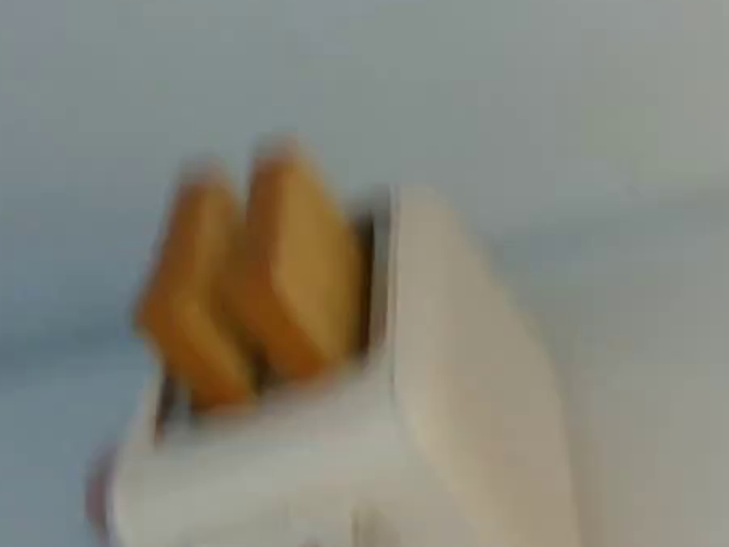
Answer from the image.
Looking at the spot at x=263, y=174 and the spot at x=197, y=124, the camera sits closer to the spot at x=263, y=174.
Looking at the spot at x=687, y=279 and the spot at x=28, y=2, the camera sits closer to the spot at x=687, y=279.
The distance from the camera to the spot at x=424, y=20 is 822 mm.
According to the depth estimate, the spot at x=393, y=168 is 895 mm from the camera.
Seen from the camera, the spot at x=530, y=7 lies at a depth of 793 mm.
